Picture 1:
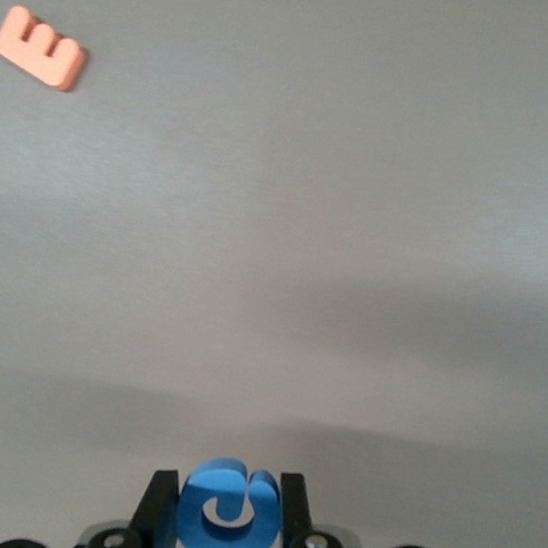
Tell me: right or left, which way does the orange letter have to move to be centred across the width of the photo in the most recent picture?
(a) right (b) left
a
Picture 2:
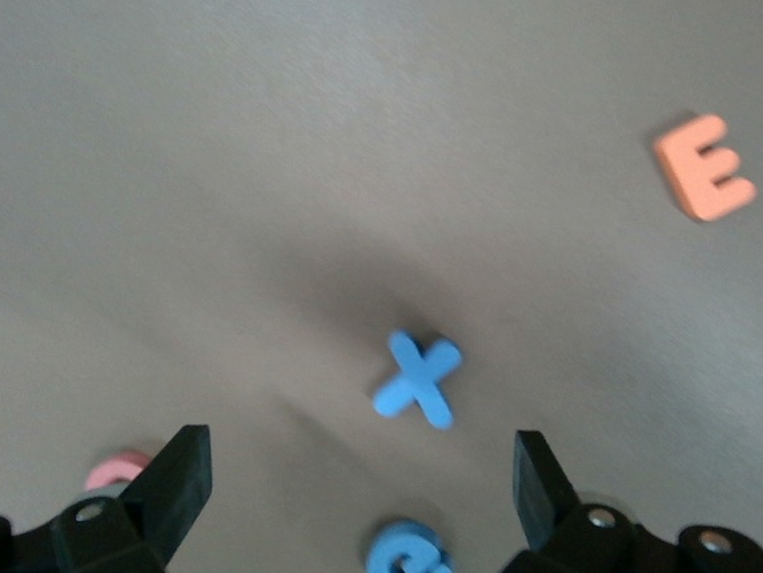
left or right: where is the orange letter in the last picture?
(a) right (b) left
a
